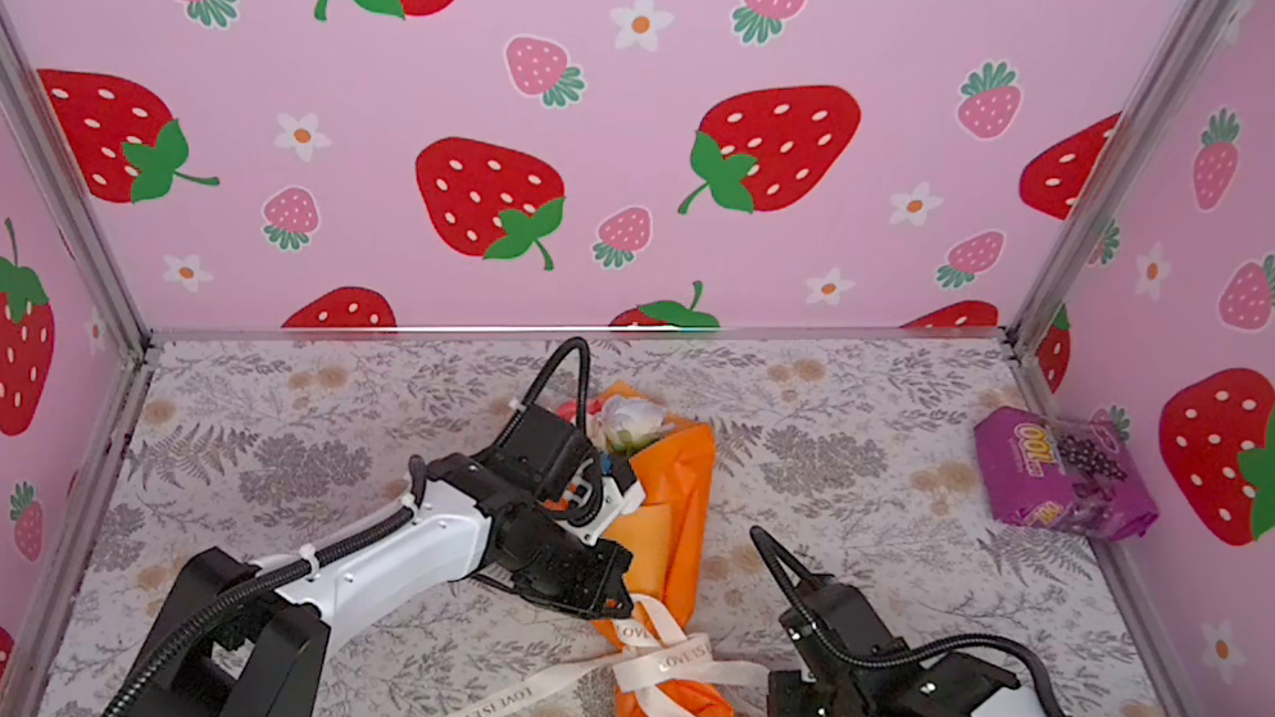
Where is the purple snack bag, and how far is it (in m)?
(1061, 475), 1.021 m
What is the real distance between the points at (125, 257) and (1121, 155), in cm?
117.9
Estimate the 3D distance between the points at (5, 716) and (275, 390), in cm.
46.1
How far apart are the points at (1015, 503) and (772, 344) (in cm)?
35.4
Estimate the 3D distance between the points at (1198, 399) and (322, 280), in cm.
100.1
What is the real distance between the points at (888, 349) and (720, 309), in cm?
22.5
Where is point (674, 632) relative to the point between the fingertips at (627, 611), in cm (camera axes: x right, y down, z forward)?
4.3, 2.0, -0.2
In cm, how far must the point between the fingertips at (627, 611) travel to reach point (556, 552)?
13.9
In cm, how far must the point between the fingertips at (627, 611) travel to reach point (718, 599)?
15.5
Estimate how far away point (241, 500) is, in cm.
107.6
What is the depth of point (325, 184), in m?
1.107
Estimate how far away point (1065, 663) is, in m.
0.948
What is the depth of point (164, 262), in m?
1.187
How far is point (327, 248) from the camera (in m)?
1.174
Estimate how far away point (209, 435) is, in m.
1.136
